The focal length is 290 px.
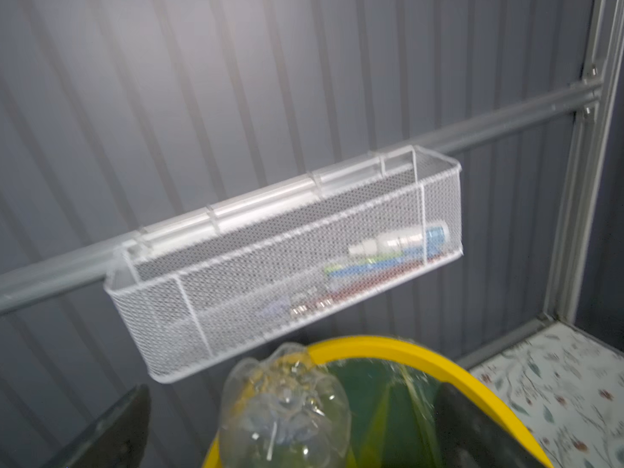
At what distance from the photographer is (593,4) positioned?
488 mm

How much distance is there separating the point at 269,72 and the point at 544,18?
0.43 meters

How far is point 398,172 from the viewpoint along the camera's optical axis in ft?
1.37

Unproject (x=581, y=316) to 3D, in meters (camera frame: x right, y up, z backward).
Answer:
(0.603, -0.174, -0.689)

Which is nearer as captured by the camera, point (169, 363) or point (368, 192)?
point (169, 363)

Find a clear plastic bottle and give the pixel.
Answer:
(284, 427)

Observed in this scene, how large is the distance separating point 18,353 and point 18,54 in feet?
1.07

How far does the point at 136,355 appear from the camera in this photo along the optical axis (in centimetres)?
39.1

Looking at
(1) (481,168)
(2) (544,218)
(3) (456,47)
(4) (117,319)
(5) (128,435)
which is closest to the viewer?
(5) (128,435)

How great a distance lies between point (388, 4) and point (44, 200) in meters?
0.46

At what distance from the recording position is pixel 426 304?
1.894 ft

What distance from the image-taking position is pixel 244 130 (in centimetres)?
35.1

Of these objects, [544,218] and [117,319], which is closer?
[117,319]

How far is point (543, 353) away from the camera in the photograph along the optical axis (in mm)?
618

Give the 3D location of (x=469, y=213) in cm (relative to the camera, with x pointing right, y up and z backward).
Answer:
(27.8, 3.4, -53.6)

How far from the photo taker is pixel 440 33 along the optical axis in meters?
0.41

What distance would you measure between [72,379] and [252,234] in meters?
0.32

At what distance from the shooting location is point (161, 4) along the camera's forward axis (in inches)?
11.15
